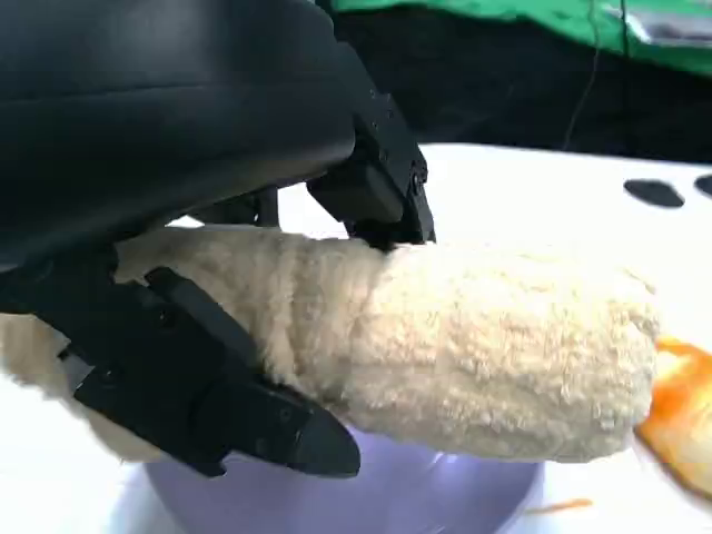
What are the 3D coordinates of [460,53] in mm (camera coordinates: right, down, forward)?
(151, -333, 672)

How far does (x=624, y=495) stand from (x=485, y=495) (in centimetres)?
7.1

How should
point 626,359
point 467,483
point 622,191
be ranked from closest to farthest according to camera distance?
1. point 626,359
2. point 467,483
3. point 622,191

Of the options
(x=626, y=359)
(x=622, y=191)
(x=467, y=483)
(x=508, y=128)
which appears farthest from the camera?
(x=508, y=128)

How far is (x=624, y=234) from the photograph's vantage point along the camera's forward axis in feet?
1.202

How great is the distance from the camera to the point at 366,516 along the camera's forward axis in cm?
17.9

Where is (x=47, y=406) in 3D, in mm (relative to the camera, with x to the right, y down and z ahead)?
(-158, 70, 218)

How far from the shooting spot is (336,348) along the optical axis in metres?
0.105

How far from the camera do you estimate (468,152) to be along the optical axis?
1.569 feet

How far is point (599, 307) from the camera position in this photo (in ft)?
0.330

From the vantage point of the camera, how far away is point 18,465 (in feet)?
0.639

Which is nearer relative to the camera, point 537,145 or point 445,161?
point 445,161

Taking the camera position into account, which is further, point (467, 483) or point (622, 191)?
point (622, 191)

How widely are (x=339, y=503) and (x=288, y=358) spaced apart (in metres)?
0.110

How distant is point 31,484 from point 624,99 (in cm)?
80.2

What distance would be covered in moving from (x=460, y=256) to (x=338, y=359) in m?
0.041

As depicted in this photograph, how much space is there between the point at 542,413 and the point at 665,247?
331mm

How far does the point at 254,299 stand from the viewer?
10.6 centimetres

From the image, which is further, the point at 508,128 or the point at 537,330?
the point at 508,128

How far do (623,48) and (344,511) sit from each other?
2.393 feet

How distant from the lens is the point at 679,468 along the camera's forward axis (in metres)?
0.198

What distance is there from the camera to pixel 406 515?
0.179 metres

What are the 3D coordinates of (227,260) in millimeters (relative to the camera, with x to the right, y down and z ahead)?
(-33, -2, 108)
